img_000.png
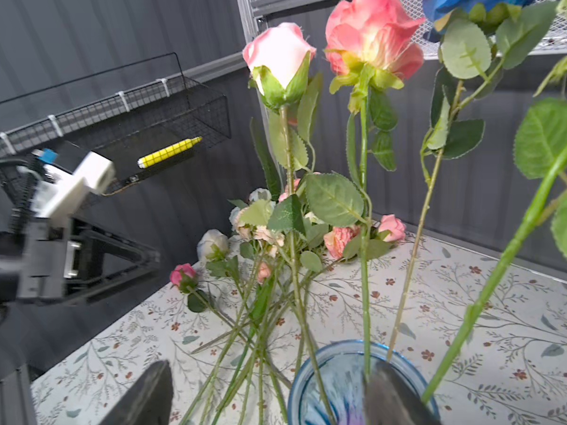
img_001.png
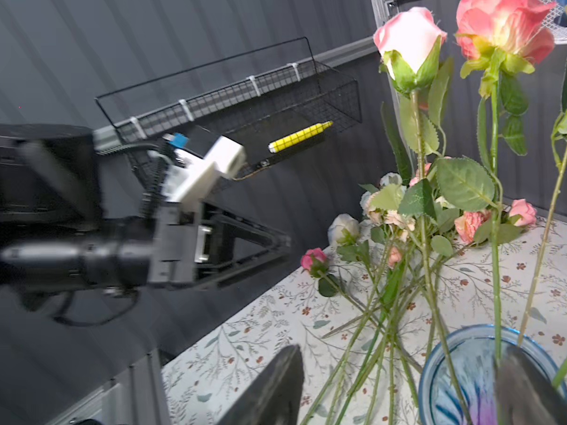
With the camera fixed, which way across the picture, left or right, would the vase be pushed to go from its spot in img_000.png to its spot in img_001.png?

Right.

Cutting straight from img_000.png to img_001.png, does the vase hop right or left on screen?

Right.

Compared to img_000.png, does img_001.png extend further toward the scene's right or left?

Left.

